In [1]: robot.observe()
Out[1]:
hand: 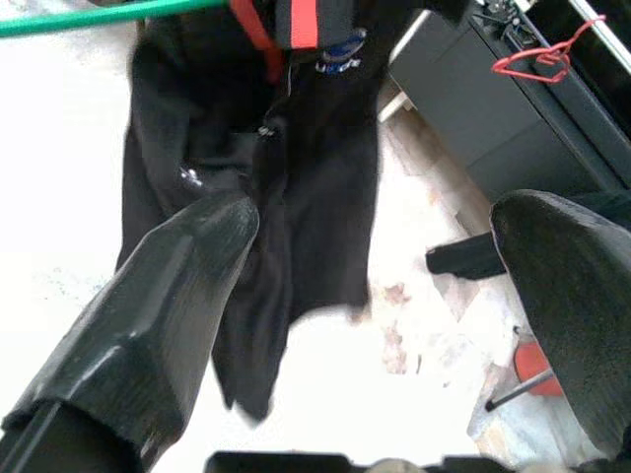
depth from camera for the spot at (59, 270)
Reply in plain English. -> The z-distance from the camera to the spot at (59, 270) is 0.866 m.
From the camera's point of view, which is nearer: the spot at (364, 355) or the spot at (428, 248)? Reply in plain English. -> Between the spot at (364, 355) and the spot at (428, 248), the one more in the foreground is the spot at (364, 355).
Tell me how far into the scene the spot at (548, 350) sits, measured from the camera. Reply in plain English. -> The z-distance from the camera to the spot at (548, 350) is 0.083 m.
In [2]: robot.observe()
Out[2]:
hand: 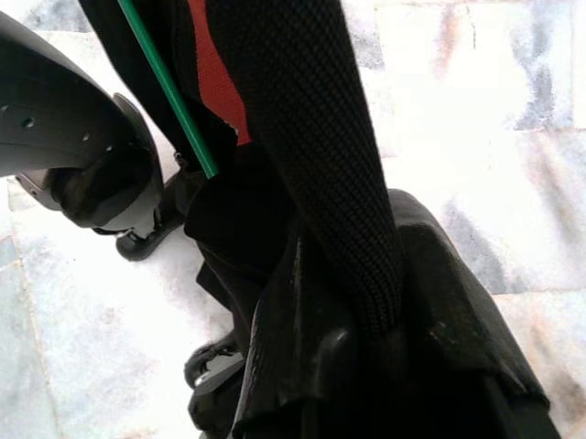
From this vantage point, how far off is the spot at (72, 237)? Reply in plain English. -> In camera coordinates, the spot at (72, 237) has a depth of 0.621 m.
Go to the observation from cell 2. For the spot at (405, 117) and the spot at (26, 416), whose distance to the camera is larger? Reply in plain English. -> Given the spot at (405, 117) and the spot at (26, 416), the farther one from the lens is the spot at (405, 117).
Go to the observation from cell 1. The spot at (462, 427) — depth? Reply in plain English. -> The distance between the lens and the spot at (462, 427) is 1.156 m.
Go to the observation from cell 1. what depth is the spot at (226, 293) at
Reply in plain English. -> Looking through the camera, the spot at (226, 293) is about 0.088 m away.
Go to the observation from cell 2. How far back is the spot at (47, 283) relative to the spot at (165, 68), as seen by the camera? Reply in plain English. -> The range offset of the spot at (47, 283) beyond the spot at (165, 68) is 0.483 m.
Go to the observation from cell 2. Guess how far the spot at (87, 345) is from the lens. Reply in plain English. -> The spot at (87, 345) appears at a camera distance of 0.603 m.
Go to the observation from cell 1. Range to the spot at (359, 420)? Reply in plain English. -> The scene depth at the spot at (359, 420) is 1.015 m.
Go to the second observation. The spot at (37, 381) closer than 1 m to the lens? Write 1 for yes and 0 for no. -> 1
